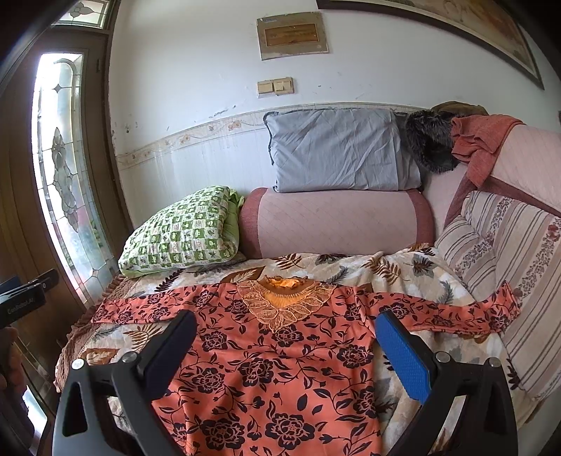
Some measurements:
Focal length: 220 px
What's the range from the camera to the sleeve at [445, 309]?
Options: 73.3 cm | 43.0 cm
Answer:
43.0 cm
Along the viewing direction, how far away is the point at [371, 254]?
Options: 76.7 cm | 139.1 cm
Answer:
76.7 cm
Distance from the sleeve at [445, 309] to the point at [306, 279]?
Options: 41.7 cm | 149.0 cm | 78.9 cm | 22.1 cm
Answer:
41.7 cm
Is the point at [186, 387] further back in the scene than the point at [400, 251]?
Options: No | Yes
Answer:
No
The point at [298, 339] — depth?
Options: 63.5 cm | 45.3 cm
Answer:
45.3 cm
